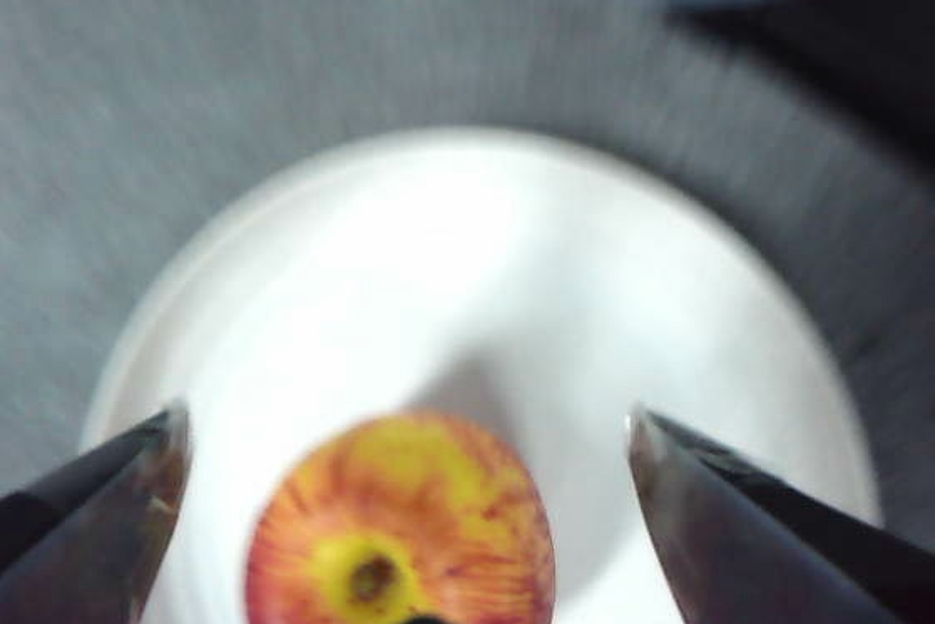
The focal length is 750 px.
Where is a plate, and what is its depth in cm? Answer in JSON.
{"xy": [509, 280], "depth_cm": 21.0}
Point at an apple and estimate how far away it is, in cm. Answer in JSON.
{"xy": [412, 516], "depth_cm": 14.7}
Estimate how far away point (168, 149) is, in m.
0.237
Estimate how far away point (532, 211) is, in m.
0.201
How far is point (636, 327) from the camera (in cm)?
20.3
